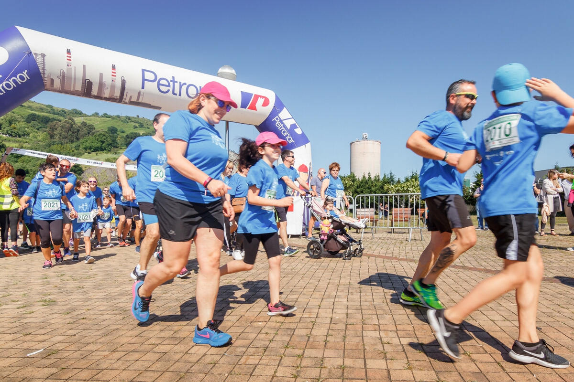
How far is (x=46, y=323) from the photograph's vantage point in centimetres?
360

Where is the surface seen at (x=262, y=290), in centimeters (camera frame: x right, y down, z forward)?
(-31, 128, 478)

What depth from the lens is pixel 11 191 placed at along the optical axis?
866cm

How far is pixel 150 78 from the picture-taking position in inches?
360

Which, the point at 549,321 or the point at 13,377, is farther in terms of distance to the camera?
the point at 549,321

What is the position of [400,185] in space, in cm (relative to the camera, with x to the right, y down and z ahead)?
(1487, -79, 4869)

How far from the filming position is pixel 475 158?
9.03 feet

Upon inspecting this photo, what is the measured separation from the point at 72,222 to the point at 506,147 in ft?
29.3

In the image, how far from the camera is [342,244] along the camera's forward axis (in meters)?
7.32

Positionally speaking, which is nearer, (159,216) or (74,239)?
(159,216)

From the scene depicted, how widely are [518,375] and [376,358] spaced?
0.87 meters

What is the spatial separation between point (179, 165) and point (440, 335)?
2.16 metres

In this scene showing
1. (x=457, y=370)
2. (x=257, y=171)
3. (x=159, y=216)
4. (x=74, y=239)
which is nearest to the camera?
(x=457, y=370)

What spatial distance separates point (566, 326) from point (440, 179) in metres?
1.61

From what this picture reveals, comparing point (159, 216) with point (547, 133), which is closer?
point (547, 133)

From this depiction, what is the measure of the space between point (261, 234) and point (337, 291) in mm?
1477

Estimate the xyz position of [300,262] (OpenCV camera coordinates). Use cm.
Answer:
(26, 136, 705)

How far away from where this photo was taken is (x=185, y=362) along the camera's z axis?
2596 millimetres

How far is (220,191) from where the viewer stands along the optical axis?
105 inches

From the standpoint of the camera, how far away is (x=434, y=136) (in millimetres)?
3416

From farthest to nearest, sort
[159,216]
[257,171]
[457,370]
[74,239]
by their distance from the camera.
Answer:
[74,239]
[257,171]
[159,216]
[457,370]

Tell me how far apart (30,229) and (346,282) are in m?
8.66

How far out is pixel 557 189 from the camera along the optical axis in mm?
11781
